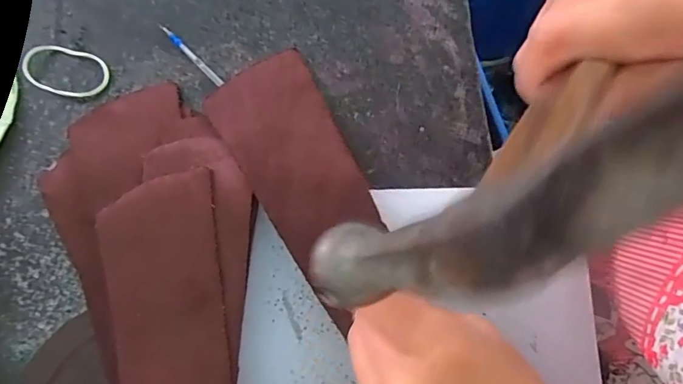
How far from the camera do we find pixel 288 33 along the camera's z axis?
31.3 cm

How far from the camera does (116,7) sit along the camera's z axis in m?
0.316

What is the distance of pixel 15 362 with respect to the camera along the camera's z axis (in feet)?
0.897

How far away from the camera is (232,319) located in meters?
0.255

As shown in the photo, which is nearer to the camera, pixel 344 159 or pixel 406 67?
pixel 344 159

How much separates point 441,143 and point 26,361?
0.277m

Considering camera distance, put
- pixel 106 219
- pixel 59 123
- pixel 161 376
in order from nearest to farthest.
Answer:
pixel 161 376 < pixel 106 219 < pixel 59 123

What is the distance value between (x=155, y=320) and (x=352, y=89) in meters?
0.179

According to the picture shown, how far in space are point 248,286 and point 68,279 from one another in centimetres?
11.4

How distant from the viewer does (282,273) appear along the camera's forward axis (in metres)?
0.262

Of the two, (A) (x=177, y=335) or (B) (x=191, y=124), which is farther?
(B) (x=191, y=124)

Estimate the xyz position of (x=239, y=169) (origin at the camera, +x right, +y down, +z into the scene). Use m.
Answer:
(-0.058, -0.013, 0.269)

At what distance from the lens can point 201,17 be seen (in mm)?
315

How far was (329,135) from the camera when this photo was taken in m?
0.281

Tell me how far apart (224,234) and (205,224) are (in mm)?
12

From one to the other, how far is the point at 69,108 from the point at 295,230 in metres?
0.172

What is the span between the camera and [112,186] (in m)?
0.277

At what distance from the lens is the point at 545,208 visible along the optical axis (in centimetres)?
9.5

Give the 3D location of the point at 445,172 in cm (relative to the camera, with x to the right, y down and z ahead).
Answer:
(6.4, -1.2, 29.4)

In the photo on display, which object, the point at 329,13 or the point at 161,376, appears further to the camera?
the point at 329,13

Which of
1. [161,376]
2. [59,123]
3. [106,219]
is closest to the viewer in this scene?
[161,376]

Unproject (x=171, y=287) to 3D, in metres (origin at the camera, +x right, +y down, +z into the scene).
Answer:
(-0.091, 0.051, 0.254)

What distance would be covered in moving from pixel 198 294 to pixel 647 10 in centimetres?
23.7
